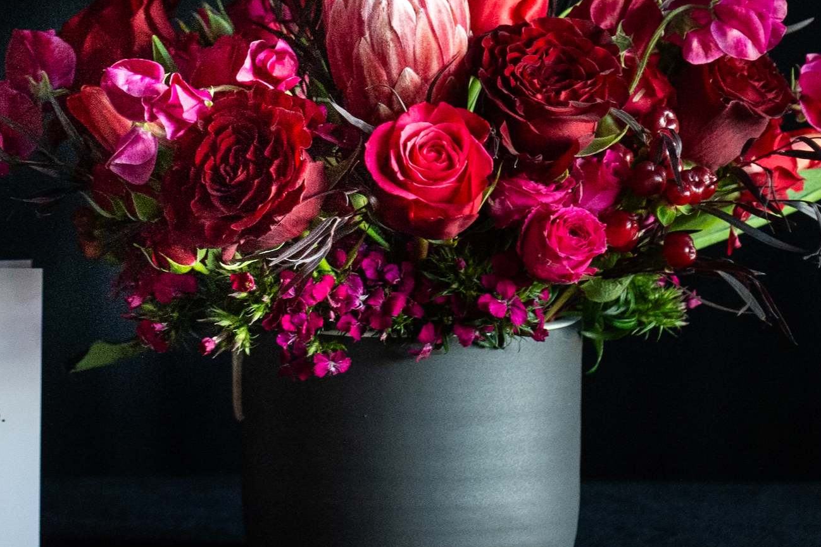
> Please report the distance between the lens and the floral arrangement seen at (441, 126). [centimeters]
87.7 centimetres.
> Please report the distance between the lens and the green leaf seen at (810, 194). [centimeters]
103.1 centimetres.
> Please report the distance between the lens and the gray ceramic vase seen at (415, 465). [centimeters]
95.2 centimetres.
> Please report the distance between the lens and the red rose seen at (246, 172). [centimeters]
86.2 centimetres.
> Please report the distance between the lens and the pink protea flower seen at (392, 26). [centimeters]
88.5 centimetres.
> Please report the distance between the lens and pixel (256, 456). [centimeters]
98.9 centimetres.
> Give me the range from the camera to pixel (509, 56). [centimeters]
88.5 centimetres.
